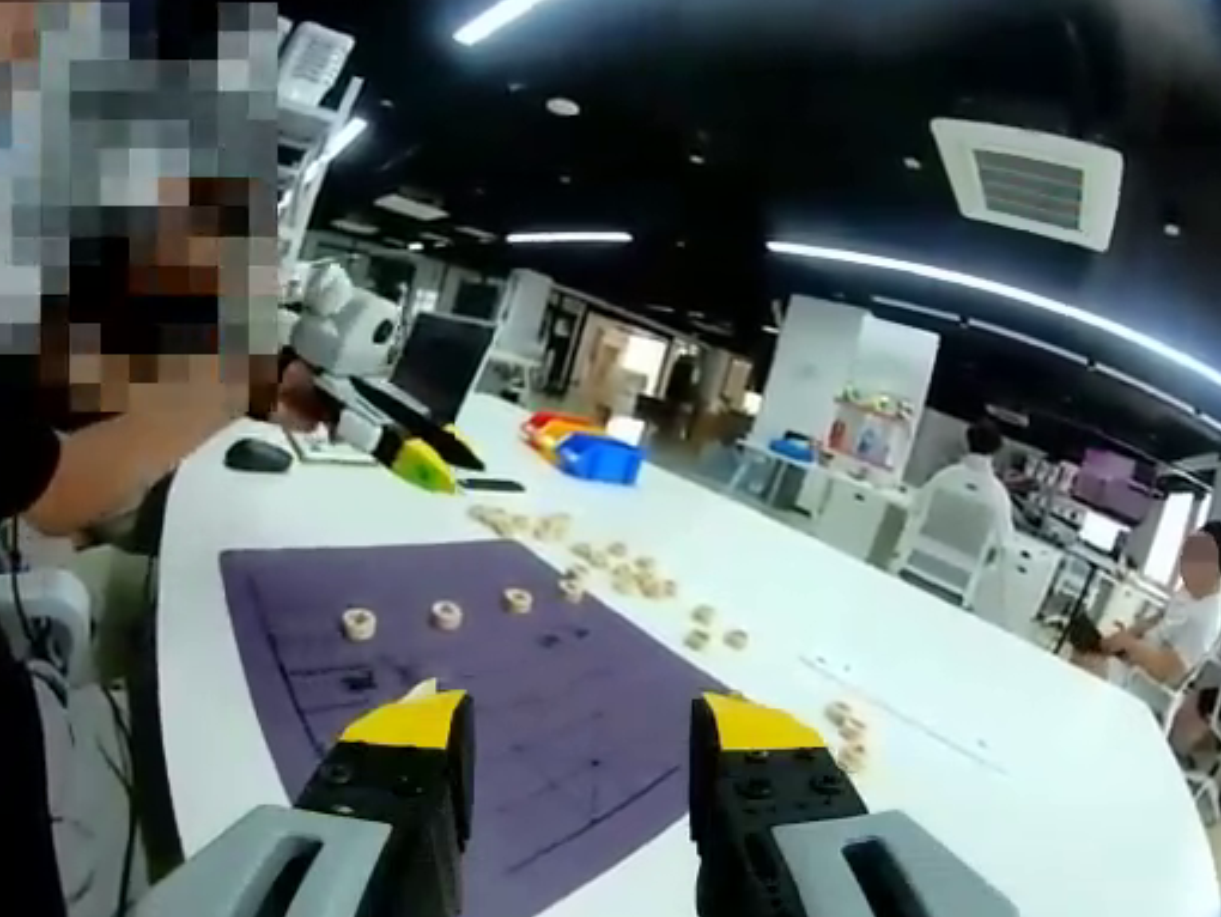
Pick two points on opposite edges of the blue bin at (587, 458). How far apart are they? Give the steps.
Actual size ~ 18.3 cm
Opposite edges: (558, 452), (641, 464)
Size in the image = sqrt((641 - 558)**2 + (464 - 452)**2) = 84 px
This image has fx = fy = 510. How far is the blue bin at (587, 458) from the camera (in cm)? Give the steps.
Depth = focal length * actual size / size in the image = 510 * 18.3 / 84 = 111.1 cm
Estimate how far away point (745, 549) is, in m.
0.862
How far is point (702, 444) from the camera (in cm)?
527.6
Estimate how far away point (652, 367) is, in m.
5.312
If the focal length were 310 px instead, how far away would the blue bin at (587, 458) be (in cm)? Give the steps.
Depth = focal length * actual size / size in the image = 310 * 18.3 / 84 = 67.5 cm
